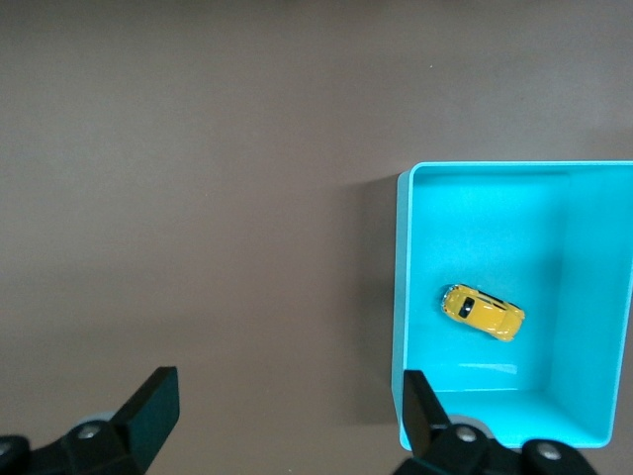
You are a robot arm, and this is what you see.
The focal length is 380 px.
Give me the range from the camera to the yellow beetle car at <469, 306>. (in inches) 18.8 in
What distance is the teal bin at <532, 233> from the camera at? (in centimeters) 49.2 cm
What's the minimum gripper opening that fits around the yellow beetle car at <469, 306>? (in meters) 0.044 m
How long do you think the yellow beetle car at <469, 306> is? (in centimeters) 10.3 cm
